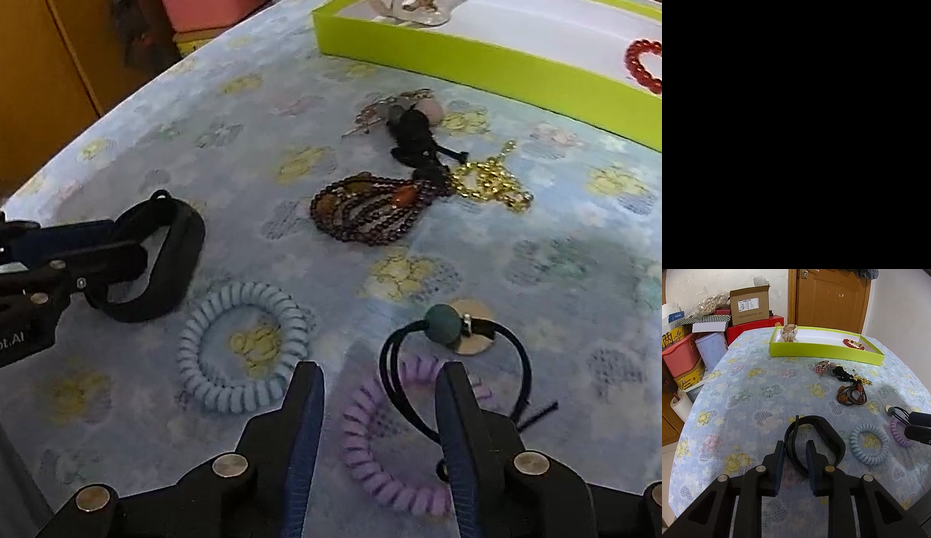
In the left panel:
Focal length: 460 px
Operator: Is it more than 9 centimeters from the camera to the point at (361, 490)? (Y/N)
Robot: Y
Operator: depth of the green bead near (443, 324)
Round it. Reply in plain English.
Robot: Approximately 15 centimeters.
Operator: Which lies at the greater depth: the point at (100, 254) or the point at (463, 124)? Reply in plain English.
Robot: The point at (463, 124) is further away.
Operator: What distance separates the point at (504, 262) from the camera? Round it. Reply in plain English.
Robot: I'd estimate 17 centimeters.
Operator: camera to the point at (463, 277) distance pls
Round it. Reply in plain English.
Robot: Roughly 17 centimeters from the viewpoint.
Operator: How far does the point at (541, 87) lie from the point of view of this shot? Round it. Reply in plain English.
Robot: It's roughly 22 centimeters from the lens.
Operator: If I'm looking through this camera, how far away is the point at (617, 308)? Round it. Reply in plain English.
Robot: I'd say 15 centimeters.
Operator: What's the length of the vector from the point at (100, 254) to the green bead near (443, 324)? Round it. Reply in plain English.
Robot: Roughly 14 centimeters.
